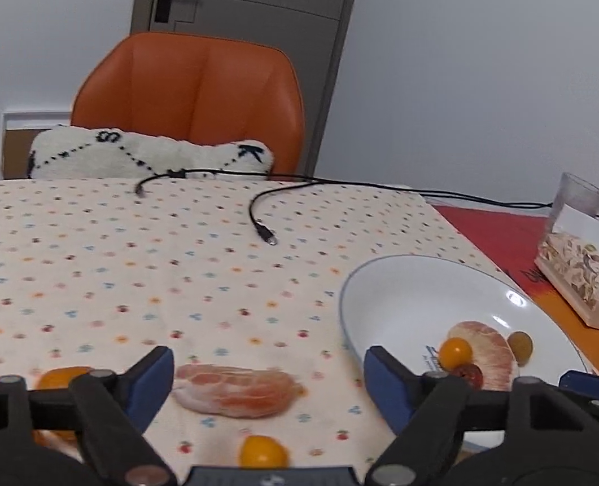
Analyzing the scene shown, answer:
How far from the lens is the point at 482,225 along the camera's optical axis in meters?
0.60

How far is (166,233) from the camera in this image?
380 mm

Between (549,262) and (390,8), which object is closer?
(549,262)

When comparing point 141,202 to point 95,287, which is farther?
point 141,202

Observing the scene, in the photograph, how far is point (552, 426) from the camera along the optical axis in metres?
0.08

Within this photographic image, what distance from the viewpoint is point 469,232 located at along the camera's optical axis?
0.56 meters

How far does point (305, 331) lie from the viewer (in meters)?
0.30

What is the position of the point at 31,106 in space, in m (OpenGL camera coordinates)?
(-1.036, 0.546, -1.340)

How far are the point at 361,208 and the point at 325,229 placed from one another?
0.09 m

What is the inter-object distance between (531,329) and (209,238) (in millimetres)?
306

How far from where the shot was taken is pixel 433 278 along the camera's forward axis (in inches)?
13.97

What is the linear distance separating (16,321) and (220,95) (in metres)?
0.70

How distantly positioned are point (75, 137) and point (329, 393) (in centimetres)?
69.6

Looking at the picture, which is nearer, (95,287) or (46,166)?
(95,287)

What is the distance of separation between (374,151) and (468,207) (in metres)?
0.90

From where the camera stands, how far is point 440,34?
1179 mm

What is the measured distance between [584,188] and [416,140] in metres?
0.88

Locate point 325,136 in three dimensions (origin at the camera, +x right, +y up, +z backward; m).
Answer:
(0.122, 0.488, -1.879)

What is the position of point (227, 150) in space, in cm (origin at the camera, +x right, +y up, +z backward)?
(-13.5, 17.5, -77.1)

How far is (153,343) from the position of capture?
10.09 inches

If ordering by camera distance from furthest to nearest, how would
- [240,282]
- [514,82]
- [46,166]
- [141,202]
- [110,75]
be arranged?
[514,82], [110,75], [46,166], [141,202], [240,282]

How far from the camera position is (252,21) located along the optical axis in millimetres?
1517

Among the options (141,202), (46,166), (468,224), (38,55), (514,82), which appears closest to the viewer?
(141,202)
